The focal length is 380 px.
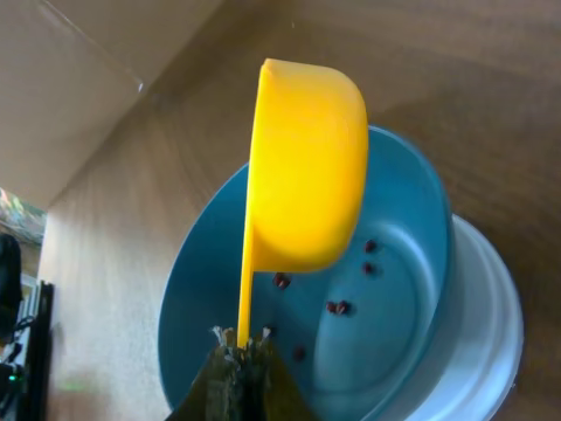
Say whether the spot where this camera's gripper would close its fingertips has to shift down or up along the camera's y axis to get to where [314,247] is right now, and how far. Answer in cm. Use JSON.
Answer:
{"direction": "up", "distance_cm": 2.5}

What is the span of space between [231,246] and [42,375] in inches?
16.35

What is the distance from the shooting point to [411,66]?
1.161 ft

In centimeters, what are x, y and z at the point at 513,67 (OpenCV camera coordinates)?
(16.9, -10.4, 28.7)

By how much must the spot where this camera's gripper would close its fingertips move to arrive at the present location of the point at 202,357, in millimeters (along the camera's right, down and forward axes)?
(-38, 51, 123)

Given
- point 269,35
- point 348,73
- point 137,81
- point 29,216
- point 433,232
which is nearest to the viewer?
point 433,232

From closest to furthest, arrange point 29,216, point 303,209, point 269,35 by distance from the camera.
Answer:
point 303,209, point 269,35, point 29,216

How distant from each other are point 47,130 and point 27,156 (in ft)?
0.263

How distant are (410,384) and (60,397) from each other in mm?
461

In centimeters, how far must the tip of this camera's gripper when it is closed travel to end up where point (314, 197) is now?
4.2

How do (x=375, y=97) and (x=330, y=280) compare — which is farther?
(x=375, y=97)

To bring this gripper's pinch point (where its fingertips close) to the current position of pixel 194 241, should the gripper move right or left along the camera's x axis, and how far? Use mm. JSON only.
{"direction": "left", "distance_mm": 49}

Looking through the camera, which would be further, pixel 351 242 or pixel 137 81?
pixel 137 81

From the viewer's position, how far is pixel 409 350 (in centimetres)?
18.7

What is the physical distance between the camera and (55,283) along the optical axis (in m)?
0.624

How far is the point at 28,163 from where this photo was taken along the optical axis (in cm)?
84.9

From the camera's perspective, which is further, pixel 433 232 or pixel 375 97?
pixel 375 97

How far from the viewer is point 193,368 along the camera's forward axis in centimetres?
20.6

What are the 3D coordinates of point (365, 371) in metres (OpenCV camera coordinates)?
(0.043, 0.082, 0.198)

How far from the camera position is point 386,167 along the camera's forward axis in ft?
0.651

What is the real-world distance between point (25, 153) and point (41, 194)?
11.1 cm

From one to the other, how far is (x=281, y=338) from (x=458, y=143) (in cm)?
18.6

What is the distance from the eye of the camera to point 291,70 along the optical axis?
11.0 centimetres

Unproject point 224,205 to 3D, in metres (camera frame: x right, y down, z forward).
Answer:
(-0.037, -0.004, 0.252)

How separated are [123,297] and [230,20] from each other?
572mm

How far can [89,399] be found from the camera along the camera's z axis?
39.8cm

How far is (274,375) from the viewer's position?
68 mm
